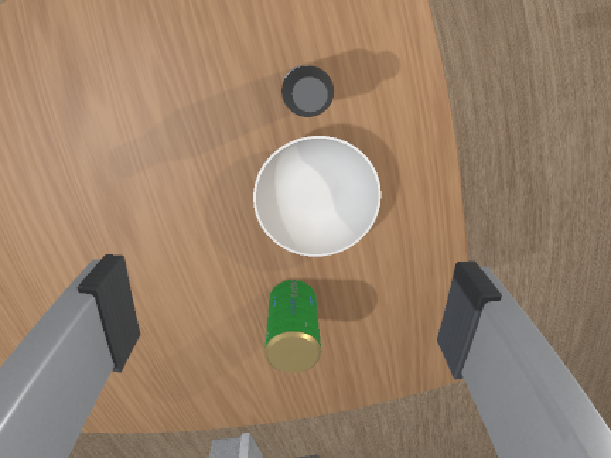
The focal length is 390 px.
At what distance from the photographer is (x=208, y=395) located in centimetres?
63.6

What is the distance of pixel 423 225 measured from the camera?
1.695 feet

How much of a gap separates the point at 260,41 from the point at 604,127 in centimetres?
163.4

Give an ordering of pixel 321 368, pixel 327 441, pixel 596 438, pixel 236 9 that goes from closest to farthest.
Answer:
pixel 596 438 < pixel 236 9 < pixel 321 368 < pixel 327 441

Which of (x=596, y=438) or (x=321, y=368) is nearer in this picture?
(x=596, y=438)

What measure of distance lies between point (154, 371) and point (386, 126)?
534 mm

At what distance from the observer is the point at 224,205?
0.494 metres

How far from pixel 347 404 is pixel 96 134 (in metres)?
0.592

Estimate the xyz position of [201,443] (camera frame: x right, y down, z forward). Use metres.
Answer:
(-0.572, 1.235, 1.973)

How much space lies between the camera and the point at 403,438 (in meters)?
2.010

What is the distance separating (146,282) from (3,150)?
0.295 metres

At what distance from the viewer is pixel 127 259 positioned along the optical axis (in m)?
0.522

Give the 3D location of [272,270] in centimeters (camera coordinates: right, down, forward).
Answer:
(-4.5, 5.7, 53.5)

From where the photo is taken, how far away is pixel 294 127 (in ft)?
1.501

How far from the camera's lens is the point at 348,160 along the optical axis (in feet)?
1.512

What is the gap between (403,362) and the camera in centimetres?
61.8
